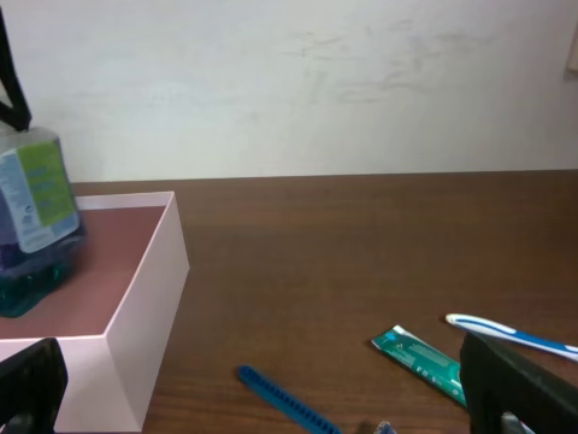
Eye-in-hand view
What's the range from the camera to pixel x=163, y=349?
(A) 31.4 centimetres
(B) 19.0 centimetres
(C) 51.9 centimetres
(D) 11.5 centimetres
A
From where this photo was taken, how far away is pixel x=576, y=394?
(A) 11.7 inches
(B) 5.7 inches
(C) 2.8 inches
C
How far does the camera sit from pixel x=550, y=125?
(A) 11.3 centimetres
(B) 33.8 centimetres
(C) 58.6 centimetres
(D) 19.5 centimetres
C
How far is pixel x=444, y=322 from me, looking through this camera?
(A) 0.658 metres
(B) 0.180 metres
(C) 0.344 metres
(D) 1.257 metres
C
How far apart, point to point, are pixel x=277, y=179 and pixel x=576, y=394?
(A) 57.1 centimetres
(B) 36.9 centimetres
A
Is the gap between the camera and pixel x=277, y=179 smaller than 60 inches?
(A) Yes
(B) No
A
